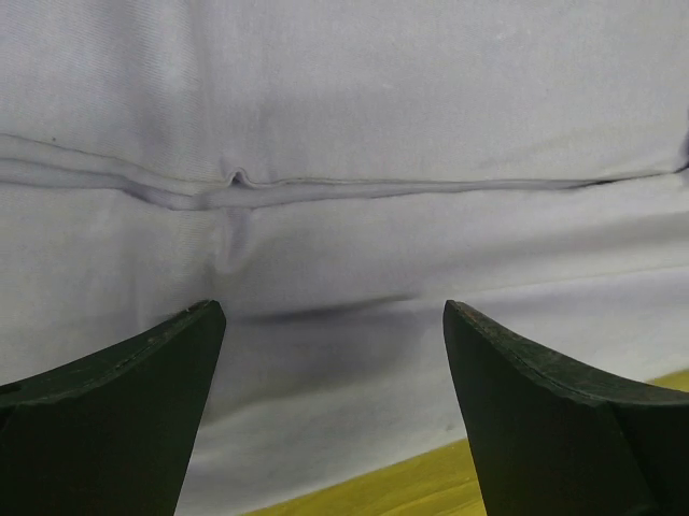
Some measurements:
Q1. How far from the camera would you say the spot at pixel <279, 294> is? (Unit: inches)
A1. 6.3

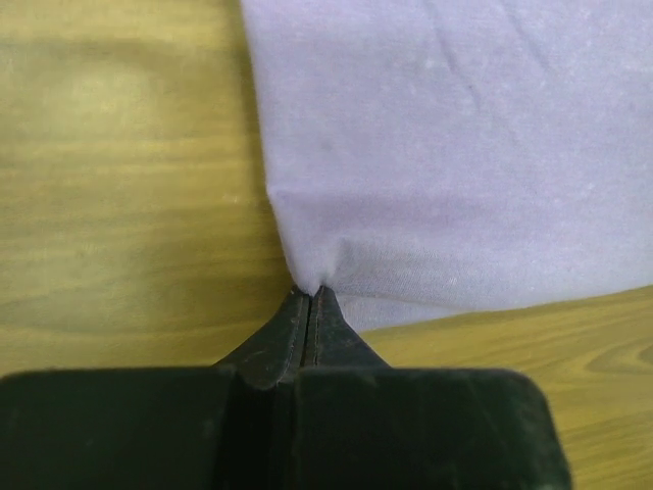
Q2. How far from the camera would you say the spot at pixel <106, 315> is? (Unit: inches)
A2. 5.4

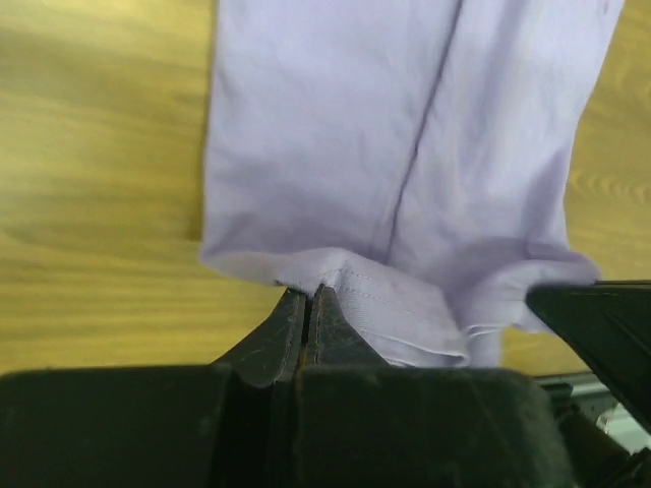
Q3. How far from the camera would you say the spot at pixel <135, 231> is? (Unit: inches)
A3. 7.4

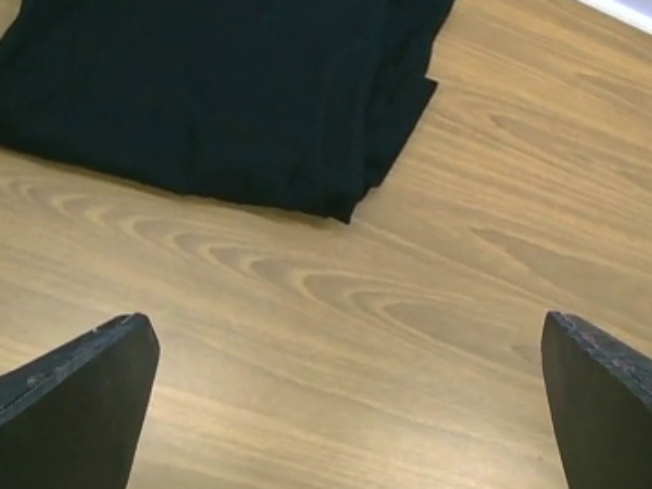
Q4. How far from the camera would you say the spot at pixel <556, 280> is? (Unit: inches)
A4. 20.1

